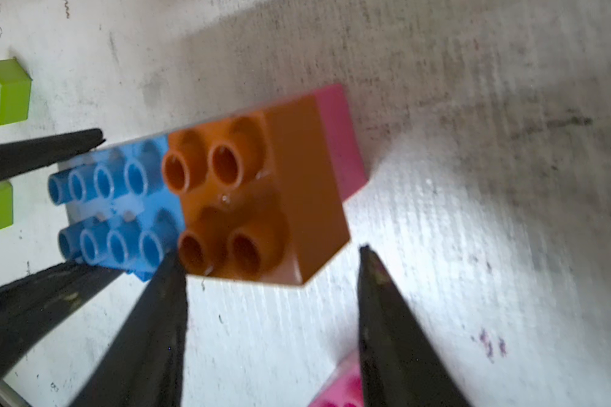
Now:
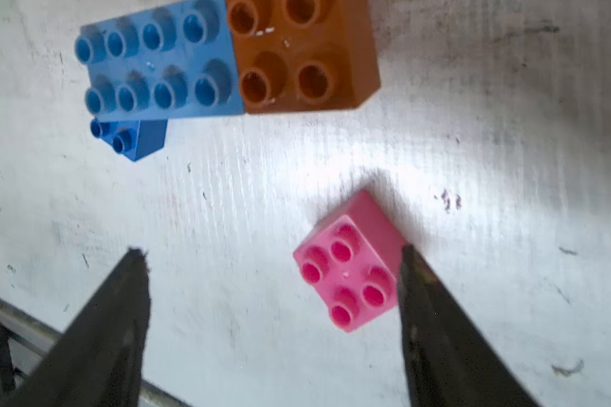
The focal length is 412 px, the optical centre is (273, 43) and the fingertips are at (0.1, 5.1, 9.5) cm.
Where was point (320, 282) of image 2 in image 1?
out of view
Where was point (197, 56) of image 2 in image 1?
[146, 205]
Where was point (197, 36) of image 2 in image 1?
[140, 187]
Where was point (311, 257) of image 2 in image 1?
out of view
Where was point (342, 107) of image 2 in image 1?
[288, 282]
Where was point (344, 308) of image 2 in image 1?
out of view
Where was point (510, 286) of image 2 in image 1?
out of view
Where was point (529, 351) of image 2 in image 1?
out of view
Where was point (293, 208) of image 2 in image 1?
[311, 340]
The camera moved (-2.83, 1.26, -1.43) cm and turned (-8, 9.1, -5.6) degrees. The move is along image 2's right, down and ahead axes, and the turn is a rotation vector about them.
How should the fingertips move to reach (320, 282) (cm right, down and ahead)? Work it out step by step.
In image 1: out of view, so can't triangulate
Depth by eye ≈ 14.5 cm
Right of the camera ≈ 1.6 cm
Down from the camera ≈ 7.9 cm
From the fingertips = (right, down, depth) - fingertips = (1.6, 7.9, 14.5) - (0.1, 5.1, 9.5) = (1.5, 2.8, 5.0) cm
Between the fingers? no
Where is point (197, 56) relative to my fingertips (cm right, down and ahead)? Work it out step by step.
In image 1: (146, 205)
Lens distortion: small
Corrected for the turn = (146, 205) rotated by (8, -9.1, 5.6) degrees = (64, 134)
Parallax in x = 64 - 197 = -133 px
Pixels from centre = 64 - 273 = -209 px
Depth = (focal length × move right - pixels from centre × move ahead) / parallax = (412 × (-2.83) - (-209) × (-1.43)) / (-133) = (-1165.96 - 298.87) / (-133) = -1464.83 / (-133) = 11.0 cm
Right of the camera = (x - centre x) × depth / focal length = (197 - 273) × 11.0 / 412 = -2.0 cm
Down from the camera = (y - centre y) × depth / focal length = (56 - 43) × 11.0 / 412 = 0.3 cm
From the fingertips = (right, down, depth) - fingertips = (-2.0, 0.3, 11.0) - (0.1, 5.1, 9.5) = (-2.1, -4.8, 1.5) cm
Between the fingers? no
